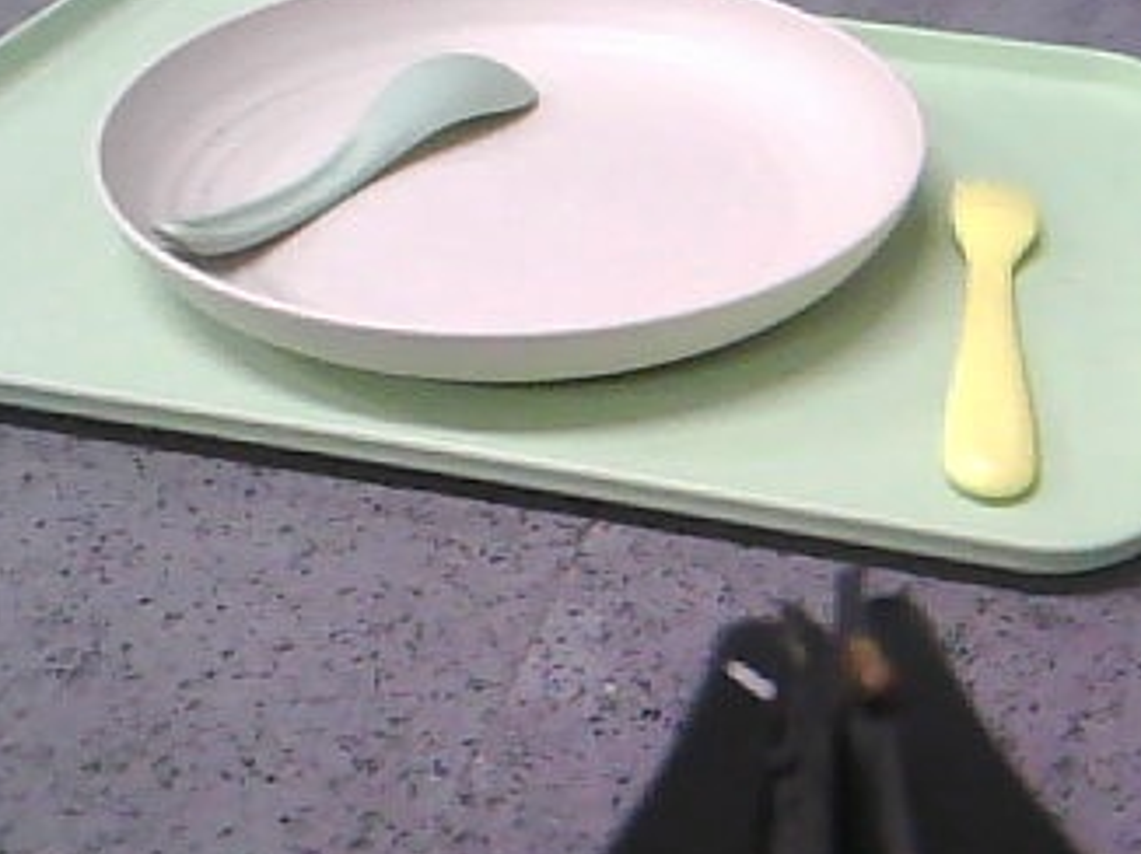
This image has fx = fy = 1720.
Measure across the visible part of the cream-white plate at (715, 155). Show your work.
Actual size ≈ 21.5 cm
Edge pixels: (96, 173), (918, 173)
Size in pixels = 918 - 96 = 822 px
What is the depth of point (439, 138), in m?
0.53
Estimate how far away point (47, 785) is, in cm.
31.5
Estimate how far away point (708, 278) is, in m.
0.47
